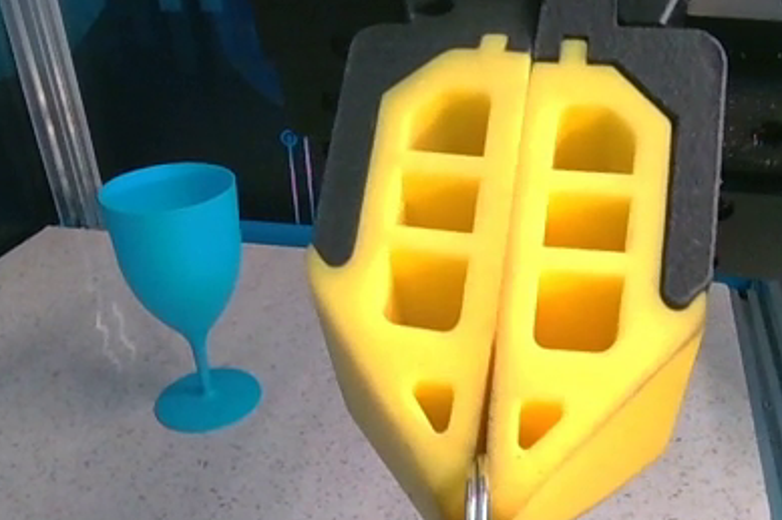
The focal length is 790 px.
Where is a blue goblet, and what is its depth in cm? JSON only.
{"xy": [171, 217], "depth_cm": 45.3}
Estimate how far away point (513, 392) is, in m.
0.092
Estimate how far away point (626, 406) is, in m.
0.093
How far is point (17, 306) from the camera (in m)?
0.688
